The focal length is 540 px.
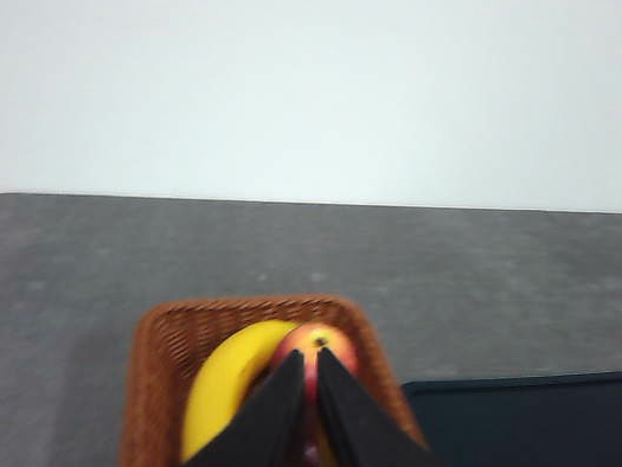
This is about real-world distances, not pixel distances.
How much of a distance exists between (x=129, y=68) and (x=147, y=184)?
16.1cm

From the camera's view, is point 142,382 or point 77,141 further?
point 77,141

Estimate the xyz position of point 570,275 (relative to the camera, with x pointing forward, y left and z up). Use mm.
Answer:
(718, -344, -56)

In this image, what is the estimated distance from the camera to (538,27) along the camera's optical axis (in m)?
0.733

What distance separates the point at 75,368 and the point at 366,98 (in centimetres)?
49.8

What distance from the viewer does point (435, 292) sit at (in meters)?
0.647

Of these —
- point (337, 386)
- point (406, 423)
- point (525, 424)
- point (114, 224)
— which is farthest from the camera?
point (114, 224)

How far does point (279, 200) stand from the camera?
31.79 inches

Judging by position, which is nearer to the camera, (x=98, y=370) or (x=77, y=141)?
(x=98, y=370)

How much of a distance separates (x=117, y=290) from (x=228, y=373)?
222mm

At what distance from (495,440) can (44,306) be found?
444mm

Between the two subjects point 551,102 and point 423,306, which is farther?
point 551,102

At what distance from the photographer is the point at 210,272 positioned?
629 millimetres

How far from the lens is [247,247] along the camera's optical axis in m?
0.688

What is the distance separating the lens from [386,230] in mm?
771

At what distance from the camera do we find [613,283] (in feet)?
2.333

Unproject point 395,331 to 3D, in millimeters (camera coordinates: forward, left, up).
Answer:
(573, -90, -104)

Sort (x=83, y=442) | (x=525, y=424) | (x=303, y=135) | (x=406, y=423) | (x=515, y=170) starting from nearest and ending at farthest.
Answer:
1. (x=406, y=423)
2. (x=83, y=442)
3. (x=525, y=424)
4. (x=303, y=135)
5. (x=515, y=170)

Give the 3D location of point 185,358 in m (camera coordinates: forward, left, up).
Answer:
(0.468, 0.109, -0.109)

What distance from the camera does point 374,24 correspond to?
69.6 centimetres

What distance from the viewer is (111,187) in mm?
752

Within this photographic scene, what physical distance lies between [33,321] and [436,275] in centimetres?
45.6

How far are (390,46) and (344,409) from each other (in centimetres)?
68.8
